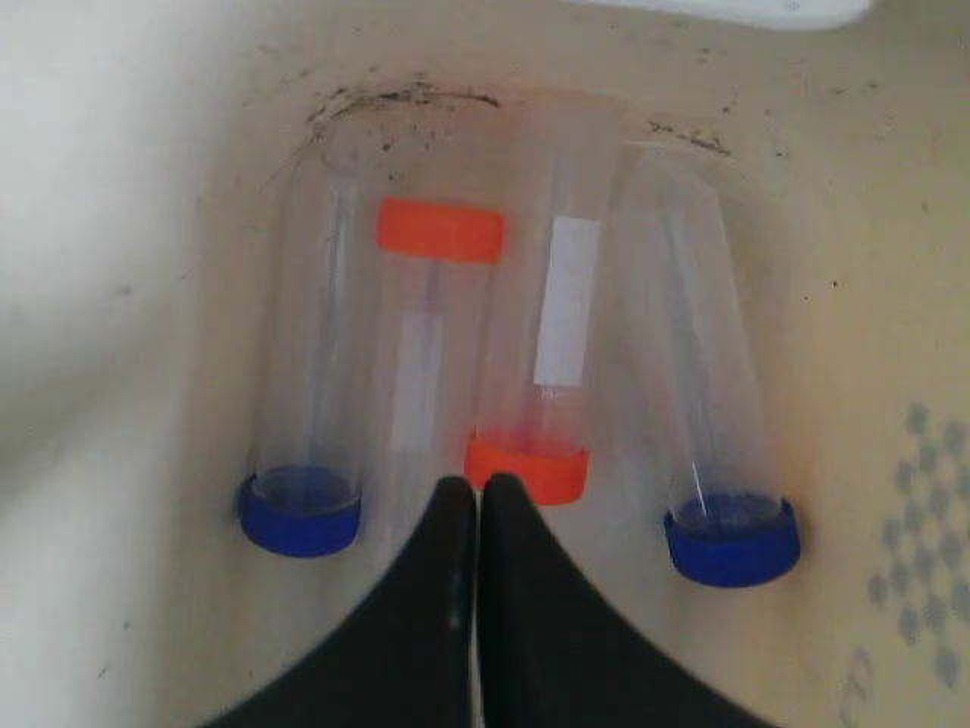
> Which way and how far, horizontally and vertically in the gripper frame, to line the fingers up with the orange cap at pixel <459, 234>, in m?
Move 0.004 metres left and 0.027 metres up.
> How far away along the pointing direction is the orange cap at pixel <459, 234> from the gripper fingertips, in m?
Around 0.093 metres to go.
